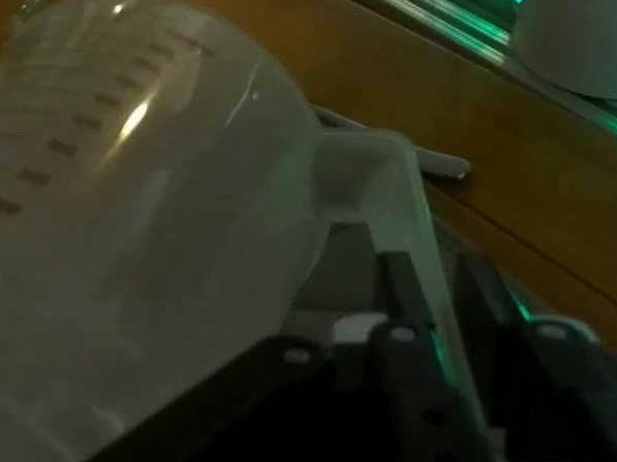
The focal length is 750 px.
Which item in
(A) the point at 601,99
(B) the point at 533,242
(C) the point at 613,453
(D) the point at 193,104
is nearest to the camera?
(C) the point at 613,453

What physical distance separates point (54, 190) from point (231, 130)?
0.158 feet

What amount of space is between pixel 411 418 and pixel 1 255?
85 millimetres

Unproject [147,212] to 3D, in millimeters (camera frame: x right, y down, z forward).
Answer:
(-34, -4, 160)

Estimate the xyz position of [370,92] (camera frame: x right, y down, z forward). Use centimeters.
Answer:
(3.2, -7.2, 38.8)

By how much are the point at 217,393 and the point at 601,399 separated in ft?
0.178

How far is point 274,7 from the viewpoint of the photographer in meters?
0.457

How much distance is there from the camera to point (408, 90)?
38.6 centimetres

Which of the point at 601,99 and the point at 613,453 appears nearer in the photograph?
the point at 613,453

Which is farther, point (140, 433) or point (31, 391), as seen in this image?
point (31, 391)

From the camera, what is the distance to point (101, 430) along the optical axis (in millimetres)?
142

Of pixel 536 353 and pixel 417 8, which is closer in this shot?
pixel 536 353

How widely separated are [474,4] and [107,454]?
57.1 centimetres

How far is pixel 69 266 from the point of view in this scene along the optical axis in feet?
0.476

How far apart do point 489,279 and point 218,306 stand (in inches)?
2.29

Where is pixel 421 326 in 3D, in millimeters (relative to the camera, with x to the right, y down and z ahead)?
(20, 17, 135)

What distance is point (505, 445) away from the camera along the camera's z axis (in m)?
0.137

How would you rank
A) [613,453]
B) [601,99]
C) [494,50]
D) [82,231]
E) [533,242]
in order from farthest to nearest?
[494,50] → [601,99] → [533,242] → [82,231] → [613,453]

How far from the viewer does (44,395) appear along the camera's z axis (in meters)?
0.138

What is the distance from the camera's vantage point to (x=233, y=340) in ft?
0.542

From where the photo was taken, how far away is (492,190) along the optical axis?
0.332 metres

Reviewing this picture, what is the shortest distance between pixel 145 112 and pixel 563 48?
402mm

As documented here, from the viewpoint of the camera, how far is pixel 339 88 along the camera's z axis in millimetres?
394
